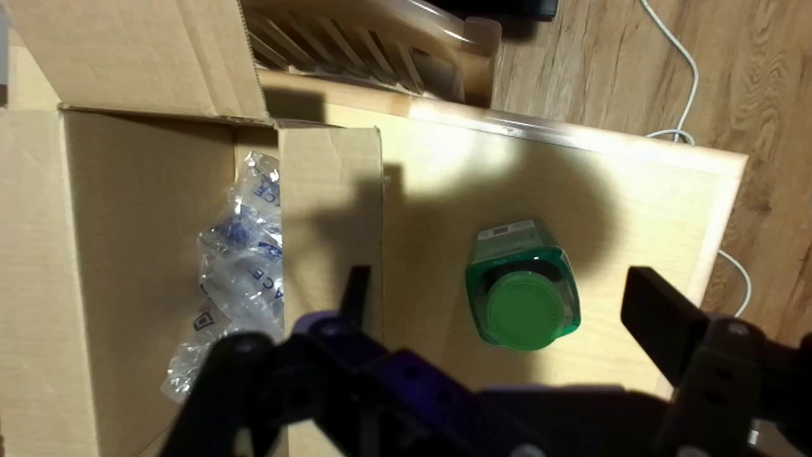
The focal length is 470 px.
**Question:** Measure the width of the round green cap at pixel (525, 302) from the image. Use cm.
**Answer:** 5.6 cm

